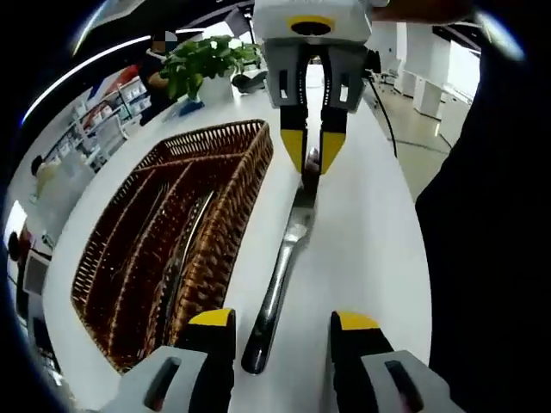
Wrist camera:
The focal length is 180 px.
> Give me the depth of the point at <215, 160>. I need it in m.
0.202
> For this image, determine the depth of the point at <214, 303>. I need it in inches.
5.3
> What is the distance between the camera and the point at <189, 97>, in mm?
489
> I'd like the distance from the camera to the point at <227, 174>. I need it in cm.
21.7
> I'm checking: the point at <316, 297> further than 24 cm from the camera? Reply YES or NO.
NO
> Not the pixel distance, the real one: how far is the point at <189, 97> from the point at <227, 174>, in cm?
56.9
